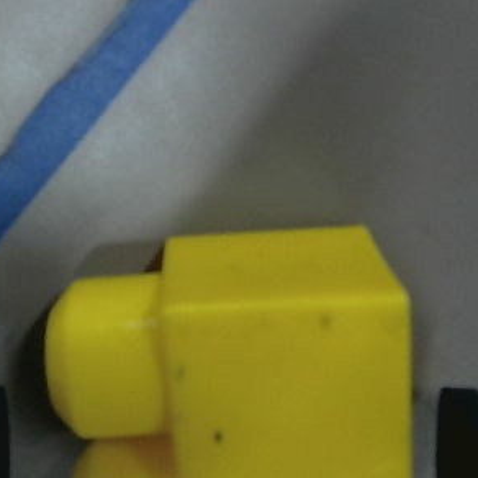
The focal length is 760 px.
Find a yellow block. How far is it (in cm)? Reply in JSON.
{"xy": [261, 351], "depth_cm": 11.4}
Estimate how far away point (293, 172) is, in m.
0.140
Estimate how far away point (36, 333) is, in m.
0.149
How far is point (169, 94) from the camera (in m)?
0.138
